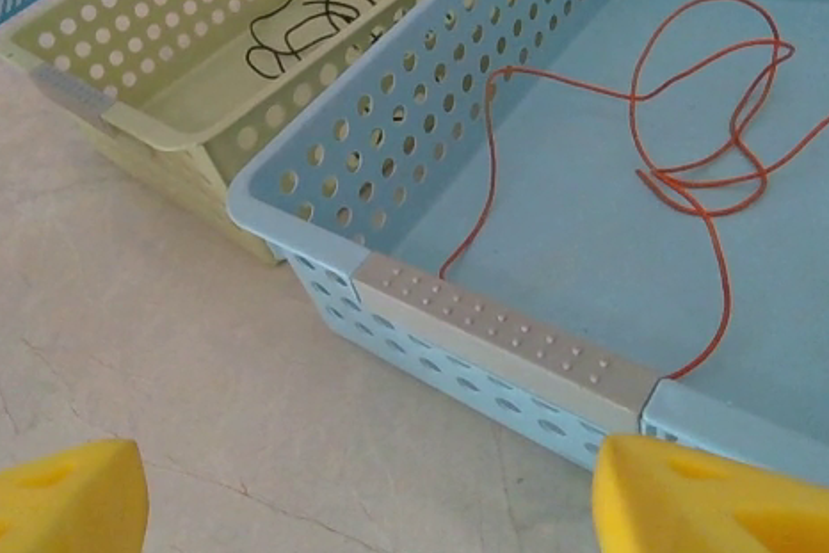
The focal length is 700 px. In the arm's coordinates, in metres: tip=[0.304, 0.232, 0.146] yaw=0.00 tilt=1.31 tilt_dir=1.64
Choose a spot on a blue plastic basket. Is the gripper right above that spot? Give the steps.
Blue plastic basket: at (817, 384)
Going straight down, the gripper lands: below the image
Offset right in the image ~ 0.110 m
Offset up in the image ~ 0.077 m
Image right, in the arm's axes = (cos(yaw), sin(yaw)) = (cos(0.00), sin(0.00)) = (1.000, 0.000)
Image up, in the arm's axes = (-sin(yaw), cos(yaw)) = (0.000, 1.000)
Move = offset right * image right + offset up * image up = 0.110 * (1.000, 0.000) + 0.077 * (0.000, 1.000) = (0.110, 0.077) m
New position = tip + move = (0.304, 0.232) + (0.110, 0.077) = (0.414, 0.309) m
Distance to move = sqrt(0.110**2 + 0.077**2) = 0.134 m
Lined up (within 0.02 m)? 0.134 >= 0.02, so no
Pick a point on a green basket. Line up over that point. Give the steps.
Green basket: at (184, 57)
Going straight down, the gripper lands: below the image
Offset right in the image ~ -0.149 m
Offset up in the image ~ 0.362 m
Image right, in the arm's axes = (cos(yaw), sin(yaw)) = (cos(0.00), sin(0.00)) = (1.000, 0.000)
Image up, in the arm's axes = (-sin(yaw), cos(yaw)) = (0.000, 1.000)
Move = offset right * image right + offset up * image up = -0.149 * (1.000, 0.000) + 0.362 * (0.000, 1.000) = (-0.149, 0.362) m
New position = tip + move = (0.304, 0.232) + (-0.149, 0.362) = (0.155, 0.594) m
Distance to move = sqrt((-0.149)**2 + 0.362**2) = 0.391 m
Lined up to begin with (within 0.02 m)? 0.391 >= 0.02, so no
